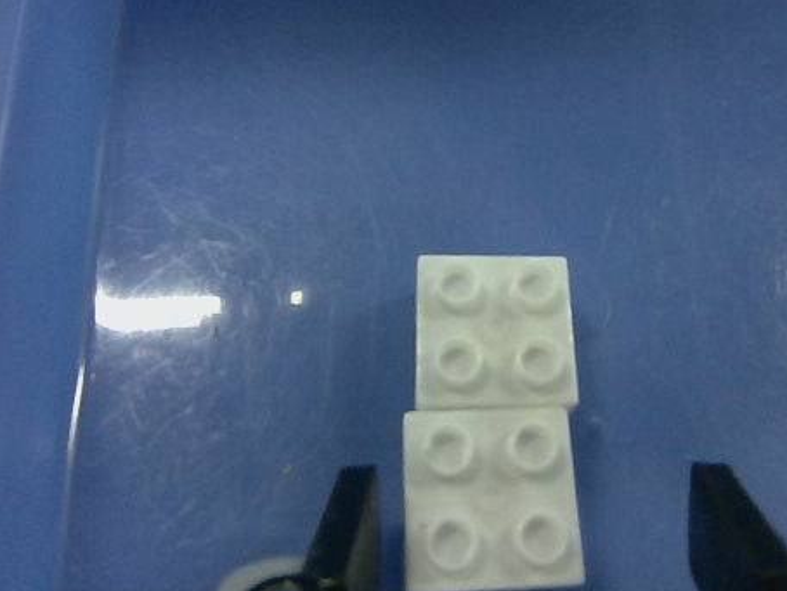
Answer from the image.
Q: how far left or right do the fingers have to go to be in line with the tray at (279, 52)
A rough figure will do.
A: Looks like 6 cm to the left.
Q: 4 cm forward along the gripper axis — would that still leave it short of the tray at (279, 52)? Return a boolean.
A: True
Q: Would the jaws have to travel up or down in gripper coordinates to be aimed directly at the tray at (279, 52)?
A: Move the gripper up.
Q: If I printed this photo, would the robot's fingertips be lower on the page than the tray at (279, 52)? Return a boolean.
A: True.
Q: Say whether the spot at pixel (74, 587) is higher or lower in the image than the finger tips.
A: The spot at pixel (74, 587) is lower in the image.
